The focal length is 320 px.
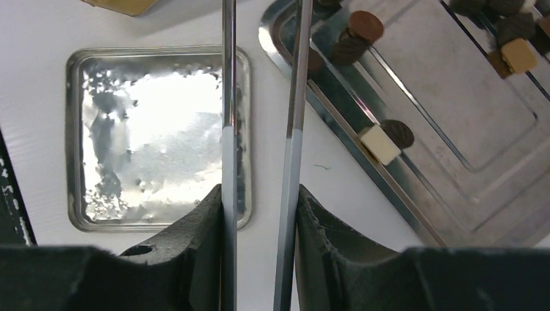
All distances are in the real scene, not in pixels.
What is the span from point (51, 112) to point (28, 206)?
100 millimetres

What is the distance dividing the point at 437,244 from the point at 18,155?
17.20 inches

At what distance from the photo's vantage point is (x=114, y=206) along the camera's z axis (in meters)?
0.32

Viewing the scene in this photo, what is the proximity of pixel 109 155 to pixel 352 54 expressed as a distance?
26.2 centimetres

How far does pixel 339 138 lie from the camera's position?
314 mm

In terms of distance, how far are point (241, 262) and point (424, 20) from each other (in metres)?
0.31

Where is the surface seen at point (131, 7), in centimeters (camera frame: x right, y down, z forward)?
(-13.6, -14.0, 29.1)

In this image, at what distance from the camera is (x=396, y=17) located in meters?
0.32

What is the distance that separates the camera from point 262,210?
1.054 ft

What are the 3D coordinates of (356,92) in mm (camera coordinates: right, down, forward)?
(82, -64, 322)

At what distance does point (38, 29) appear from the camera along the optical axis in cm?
31.4

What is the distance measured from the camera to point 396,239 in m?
0.33

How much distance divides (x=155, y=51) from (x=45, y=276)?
1.061 feet

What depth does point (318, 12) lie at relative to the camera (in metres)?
0.32

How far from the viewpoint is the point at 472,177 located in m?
0.33

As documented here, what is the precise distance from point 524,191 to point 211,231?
357 millimetres

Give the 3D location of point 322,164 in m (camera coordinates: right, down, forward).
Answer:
(0.048, 0.009, 0.323)

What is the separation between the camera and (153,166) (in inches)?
12.43
